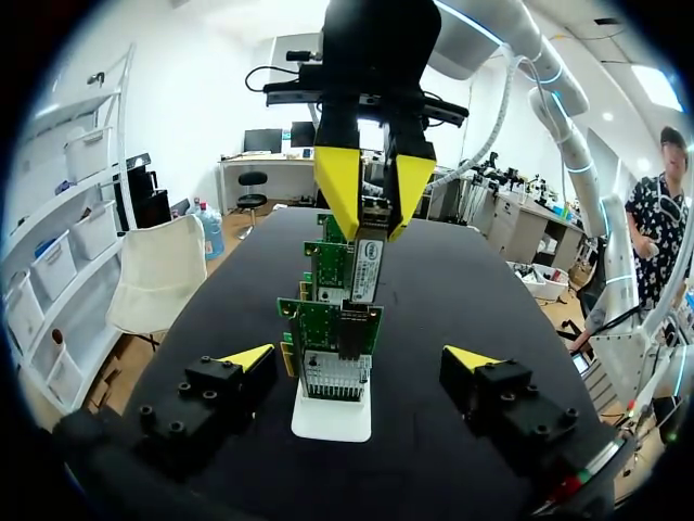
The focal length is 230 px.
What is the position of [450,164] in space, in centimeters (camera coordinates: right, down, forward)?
(122.2, -133.0, 261.9)

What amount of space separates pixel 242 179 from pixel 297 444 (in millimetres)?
2361

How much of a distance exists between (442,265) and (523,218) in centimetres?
165.3

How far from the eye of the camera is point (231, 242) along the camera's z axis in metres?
2.004

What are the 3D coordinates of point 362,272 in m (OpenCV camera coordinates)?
(0.002, 0.004, 0.109)

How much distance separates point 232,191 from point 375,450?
10.363 feet

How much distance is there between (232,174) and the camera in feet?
8.094

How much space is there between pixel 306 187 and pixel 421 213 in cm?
156.4

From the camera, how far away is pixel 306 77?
10.6 centimetres

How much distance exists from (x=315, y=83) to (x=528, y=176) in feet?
11.854

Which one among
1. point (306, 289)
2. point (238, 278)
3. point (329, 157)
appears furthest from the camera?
point (238, 278)

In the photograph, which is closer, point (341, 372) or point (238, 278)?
point (341, 372)

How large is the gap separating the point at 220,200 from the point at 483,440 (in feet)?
10.259

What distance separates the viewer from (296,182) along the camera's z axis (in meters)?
2.876

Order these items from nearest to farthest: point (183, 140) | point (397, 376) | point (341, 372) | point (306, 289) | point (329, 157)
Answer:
point (329, 157) < point (341, 372) < point (306, 289) < point (397, 376) < point (183, 140)

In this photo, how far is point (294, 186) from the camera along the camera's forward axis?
290.2 centimetres

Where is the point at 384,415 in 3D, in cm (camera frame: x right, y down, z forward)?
(2.9, 16.0, 20.6)

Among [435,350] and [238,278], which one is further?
[238,278]

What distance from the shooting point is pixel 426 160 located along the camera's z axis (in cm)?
10.0

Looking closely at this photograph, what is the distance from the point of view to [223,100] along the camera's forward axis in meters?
1.848

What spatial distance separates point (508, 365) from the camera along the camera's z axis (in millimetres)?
68

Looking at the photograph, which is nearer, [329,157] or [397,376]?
[329,157]

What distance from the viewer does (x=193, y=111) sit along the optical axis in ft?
4.813
